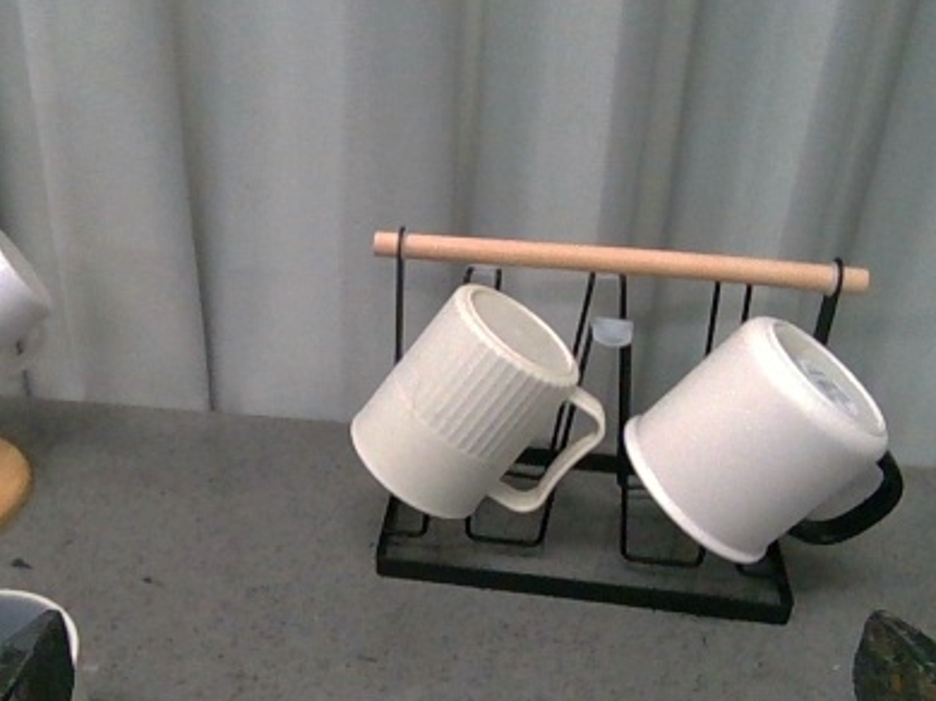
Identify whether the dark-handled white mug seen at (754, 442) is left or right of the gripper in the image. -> right
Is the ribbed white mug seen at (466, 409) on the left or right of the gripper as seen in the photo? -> right
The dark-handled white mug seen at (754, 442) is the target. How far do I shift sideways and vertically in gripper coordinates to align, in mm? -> 166 millimetres right; 154 millimetres down
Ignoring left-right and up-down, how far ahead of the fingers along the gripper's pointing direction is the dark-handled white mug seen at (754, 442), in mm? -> 294 millimetres
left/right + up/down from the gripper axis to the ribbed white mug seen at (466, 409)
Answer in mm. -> 39 millimetres right; 155 millimetres down
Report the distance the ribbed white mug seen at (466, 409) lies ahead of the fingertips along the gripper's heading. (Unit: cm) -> 32.5 centimetres
